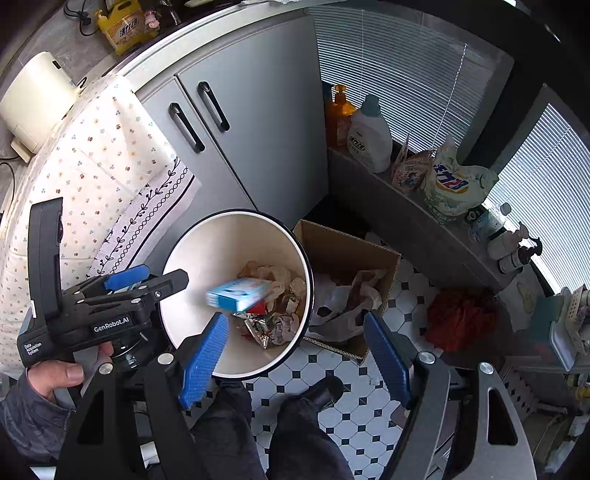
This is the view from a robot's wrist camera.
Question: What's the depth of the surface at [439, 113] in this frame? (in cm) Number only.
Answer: 43.1

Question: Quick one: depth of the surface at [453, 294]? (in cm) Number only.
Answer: 73.6

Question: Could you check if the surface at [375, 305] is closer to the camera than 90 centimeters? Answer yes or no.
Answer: yes

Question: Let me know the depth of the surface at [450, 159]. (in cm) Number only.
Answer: 43.6

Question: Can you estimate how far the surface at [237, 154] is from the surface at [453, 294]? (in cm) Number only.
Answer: 89.8

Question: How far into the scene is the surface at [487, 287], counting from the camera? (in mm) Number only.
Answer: 576

